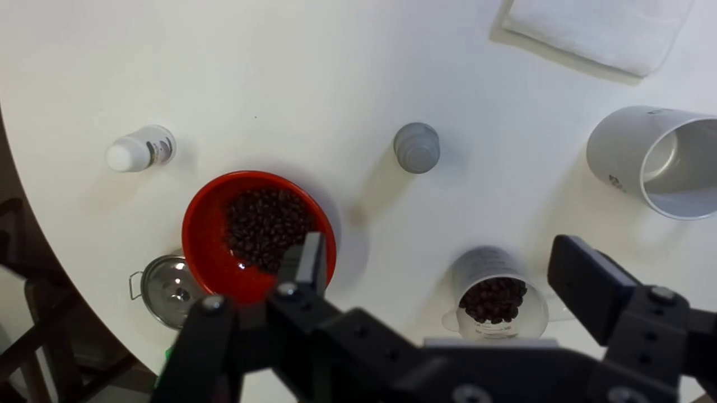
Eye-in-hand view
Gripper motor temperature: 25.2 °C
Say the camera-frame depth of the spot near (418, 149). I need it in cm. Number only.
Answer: 35.1
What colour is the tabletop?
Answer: The tabletop is white.
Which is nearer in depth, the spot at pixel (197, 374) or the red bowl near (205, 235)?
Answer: spot at pixel (197, 374)
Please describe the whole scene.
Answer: A robot gripper with dark jaws is over a table with a curved edge, seen from above. On the table are a bowl and a cup that both hold small dark beans, along with a larger pale container, a small metal dish, a little bottle and a short grey cylinder. A folded cloth lies near the top right.
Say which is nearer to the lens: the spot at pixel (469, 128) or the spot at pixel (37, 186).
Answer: spot at pixel (469, 128)
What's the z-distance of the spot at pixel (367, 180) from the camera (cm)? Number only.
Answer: 44.4
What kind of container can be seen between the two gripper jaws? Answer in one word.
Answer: Cup
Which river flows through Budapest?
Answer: The Danube
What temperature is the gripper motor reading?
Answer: The gripper motor is reading 25.2 °C.
